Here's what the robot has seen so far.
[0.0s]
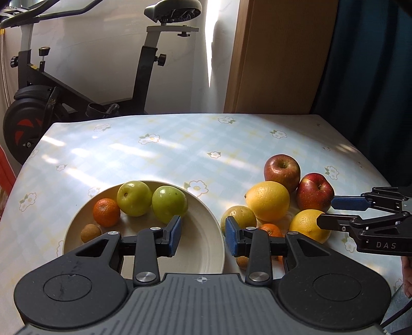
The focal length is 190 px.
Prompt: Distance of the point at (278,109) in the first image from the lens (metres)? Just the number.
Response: 0.565

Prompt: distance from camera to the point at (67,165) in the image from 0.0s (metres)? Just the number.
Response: 0.309

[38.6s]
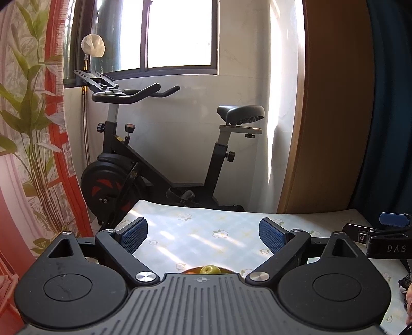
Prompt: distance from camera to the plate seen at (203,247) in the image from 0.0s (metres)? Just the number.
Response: 0.224

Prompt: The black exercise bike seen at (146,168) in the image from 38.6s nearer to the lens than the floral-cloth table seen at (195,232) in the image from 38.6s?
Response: No

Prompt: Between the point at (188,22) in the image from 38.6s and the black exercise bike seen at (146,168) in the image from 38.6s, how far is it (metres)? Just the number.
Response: 0.992

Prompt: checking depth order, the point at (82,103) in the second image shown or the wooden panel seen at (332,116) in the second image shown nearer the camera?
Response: wooden panel seen at (332,116) in the second image shown

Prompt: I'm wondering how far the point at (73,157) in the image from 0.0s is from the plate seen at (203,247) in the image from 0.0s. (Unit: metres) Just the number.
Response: 0.310

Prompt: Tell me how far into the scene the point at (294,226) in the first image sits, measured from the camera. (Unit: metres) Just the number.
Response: 0.225

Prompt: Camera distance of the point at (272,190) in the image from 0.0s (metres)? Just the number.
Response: 0.242

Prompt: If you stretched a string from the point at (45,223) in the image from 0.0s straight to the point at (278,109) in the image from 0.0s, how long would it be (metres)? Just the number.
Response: 0.663

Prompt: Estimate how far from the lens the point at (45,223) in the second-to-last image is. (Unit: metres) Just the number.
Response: 0.215

